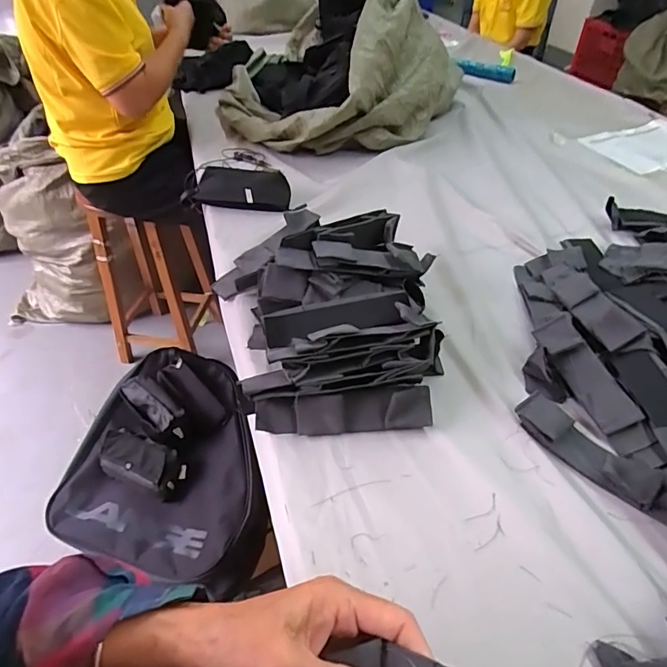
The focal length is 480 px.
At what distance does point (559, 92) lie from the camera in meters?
1.46

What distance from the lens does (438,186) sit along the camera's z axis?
96.5 cm

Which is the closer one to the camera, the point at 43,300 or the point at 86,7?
the point at 86,7

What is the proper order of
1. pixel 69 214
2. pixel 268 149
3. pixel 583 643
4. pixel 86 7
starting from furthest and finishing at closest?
1. pixel 69 214
2. pixel 268 149
3. pixel 86 7
4. pixel 583 643

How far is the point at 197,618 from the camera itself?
0.832ft

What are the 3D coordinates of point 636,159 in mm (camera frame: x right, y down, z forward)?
(696, -400, 1102)

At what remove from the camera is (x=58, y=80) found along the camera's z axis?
39.76 inches

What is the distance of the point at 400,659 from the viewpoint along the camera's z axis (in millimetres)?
243

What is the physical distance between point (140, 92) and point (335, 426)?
918 millimetres

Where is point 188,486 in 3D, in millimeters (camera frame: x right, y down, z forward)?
(-267, 281, 881)

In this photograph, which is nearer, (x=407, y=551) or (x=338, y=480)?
(x=407, y=551)

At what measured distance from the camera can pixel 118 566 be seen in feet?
1.03

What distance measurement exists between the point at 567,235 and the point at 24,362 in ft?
5.82

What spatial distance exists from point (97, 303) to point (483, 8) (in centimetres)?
224.0

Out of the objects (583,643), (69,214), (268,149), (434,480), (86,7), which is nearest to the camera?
(583,643)

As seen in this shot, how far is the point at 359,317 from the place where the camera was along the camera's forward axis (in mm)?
585

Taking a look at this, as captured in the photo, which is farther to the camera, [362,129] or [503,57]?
[503,57]

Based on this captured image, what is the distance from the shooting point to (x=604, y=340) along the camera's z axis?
1.912ft

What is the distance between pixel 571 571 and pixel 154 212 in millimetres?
1110

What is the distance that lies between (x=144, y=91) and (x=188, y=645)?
111.9 centimetres

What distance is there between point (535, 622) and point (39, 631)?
36.7 centimetres

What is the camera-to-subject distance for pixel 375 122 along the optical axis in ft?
3.51

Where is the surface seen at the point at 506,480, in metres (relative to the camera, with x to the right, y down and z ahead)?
(0.177, 0.151, 0.491)
